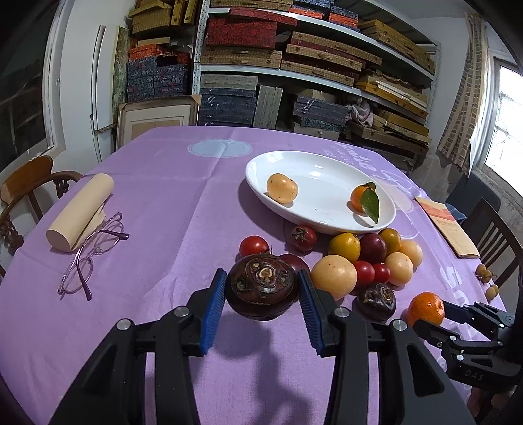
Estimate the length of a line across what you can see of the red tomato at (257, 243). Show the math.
Actual span ≈ 2.8 cm
Opposite edges: (239, 247), (267, 242)
Apparent span = √((267 − 239)² + (247 − 242)²) = 28 px
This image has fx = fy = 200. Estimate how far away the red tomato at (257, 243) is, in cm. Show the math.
Distance from the camera = focal length × actual span / apparent span = 200 × 2.8 / 28 = 20.0 cm
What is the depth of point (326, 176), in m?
0.39
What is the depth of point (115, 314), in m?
0.13
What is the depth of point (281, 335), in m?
0.15
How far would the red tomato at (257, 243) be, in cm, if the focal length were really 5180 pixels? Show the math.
Distance from the camera = focal length × actual span / apparent span = 5180 × 2.8 / 28 = 518.0 cm
